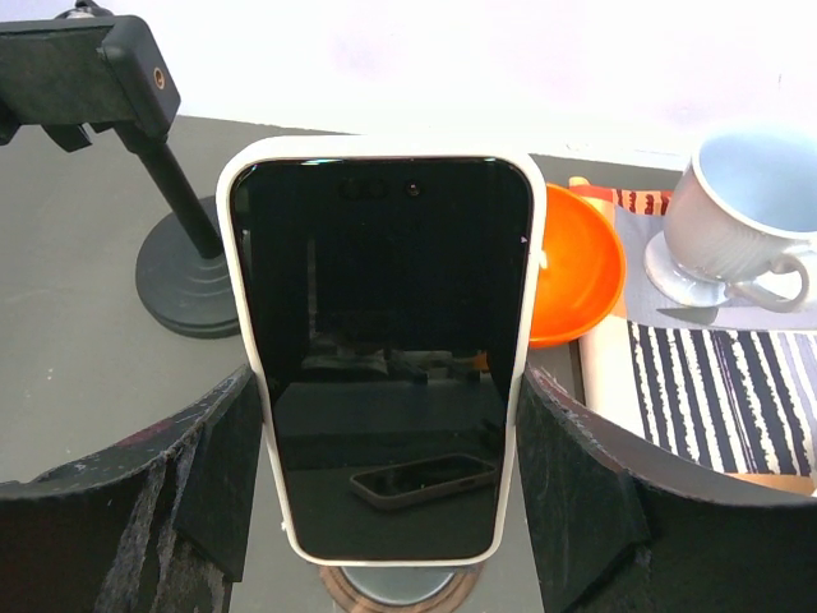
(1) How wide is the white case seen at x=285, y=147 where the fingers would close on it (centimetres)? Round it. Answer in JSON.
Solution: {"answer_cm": 8}
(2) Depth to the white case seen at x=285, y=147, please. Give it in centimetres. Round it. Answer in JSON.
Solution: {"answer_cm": 11}
